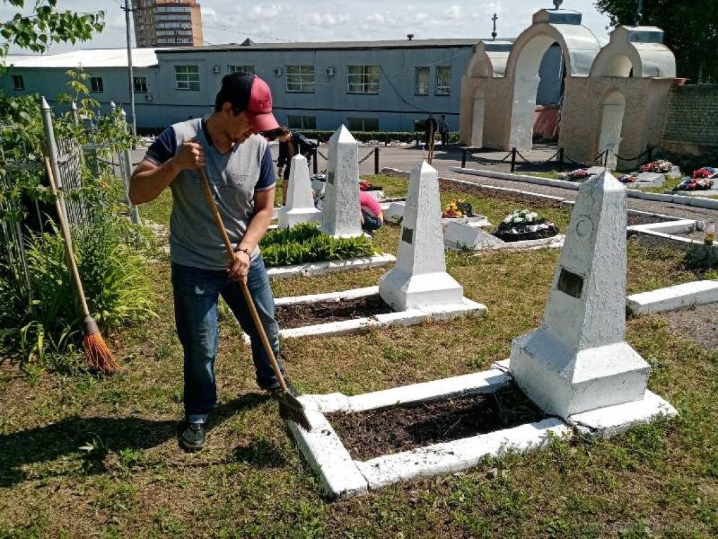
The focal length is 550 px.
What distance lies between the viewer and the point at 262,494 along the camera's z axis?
285 cm

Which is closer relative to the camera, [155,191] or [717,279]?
[155,191]

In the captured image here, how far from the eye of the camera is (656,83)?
1502 cm

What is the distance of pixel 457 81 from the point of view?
2745 centimetres

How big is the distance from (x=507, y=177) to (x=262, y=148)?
12.3 meters

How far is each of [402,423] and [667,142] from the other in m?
15.2

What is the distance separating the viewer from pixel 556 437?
324 cm

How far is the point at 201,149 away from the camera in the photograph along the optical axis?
8.93ft

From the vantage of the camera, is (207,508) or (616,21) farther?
(616,21)

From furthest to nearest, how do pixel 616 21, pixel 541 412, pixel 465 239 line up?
1. pixel 616 21
2. pixel 465 239
3. pixel 541 412

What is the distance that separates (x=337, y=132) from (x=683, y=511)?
567 cm

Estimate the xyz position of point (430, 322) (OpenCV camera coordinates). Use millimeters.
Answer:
(670, 496, 5160)

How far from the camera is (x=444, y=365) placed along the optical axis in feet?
14.3

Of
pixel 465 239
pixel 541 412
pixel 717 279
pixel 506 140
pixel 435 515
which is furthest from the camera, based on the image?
pixel 506 140

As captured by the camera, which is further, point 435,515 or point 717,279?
point 717,279

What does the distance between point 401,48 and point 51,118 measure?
2615cm

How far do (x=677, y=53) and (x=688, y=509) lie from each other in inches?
1095

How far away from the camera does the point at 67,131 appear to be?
5332 millimetres

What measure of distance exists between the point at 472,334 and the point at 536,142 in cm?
2388

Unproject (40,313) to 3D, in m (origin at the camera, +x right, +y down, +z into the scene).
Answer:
(-2.62, 0.36, 4.52)

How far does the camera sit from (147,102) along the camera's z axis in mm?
35406

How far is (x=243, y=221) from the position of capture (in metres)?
3.17

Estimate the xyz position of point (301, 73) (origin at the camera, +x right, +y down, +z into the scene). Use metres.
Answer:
(-3.28, -11.13, 31.30)
